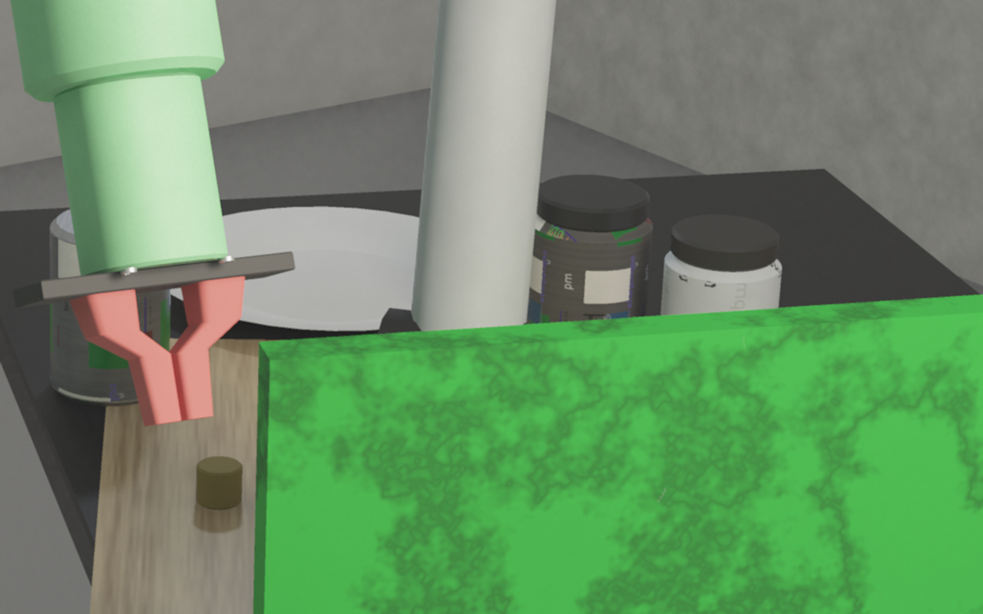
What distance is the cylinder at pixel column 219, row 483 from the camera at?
1.77 meters
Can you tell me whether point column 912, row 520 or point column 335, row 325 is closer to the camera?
Point column 912, row 520
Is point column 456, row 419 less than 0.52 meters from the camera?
No
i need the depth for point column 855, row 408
1.31 meters
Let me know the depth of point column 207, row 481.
1.77 meters
